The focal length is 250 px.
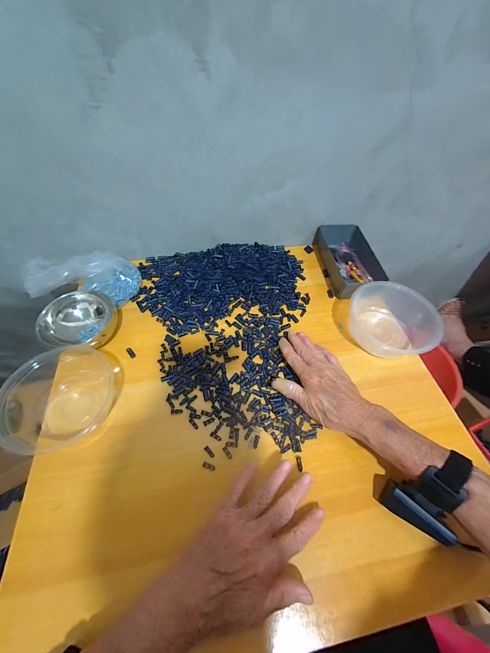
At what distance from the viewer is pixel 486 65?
0.371m

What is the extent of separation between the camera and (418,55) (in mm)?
345

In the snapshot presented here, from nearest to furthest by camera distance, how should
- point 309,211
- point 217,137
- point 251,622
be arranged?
point 251,622 < point 217,137 < point 309,211

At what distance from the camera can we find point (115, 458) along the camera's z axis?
318mm

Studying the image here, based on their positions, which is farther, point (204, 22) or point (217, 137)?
point (217, 137)

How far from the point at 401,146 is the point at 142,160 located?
0.443 metres

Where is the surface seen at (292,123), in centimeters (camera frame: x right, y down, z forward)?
(7.5, -31.8, 39.0)

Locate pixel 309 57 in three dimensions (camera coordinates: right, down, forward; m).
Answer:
(0.086, -0.358, 0.332)

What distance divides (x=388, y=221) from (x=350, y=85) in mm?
295

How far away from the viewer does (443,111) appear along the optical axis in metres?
0.409

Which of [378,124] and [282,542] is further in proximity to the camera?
[378,124]

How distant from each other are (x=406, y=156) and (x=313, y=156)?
7.12 inches

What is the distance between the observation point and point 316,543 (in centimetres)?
28.8

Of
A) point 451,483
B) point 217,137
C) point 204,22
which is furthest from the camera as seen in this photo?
point 217,137

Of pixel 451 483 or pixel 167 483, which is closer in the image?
pixel 451 483

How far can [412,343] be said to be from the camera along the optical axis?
1.461 feet

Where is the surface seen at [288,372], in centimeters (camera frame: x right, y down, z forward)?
(7.1, 7.4, 40.1)

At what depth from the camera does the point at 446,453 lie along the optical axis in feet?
0.901

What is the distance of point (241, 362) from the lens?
1.342ft

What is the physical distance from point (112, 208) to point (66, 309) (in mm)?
189

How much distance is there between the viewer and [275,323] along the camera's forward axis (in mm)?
458

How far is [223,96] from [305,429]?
0.480 m

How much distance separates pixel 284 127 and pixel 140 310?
38.9cm
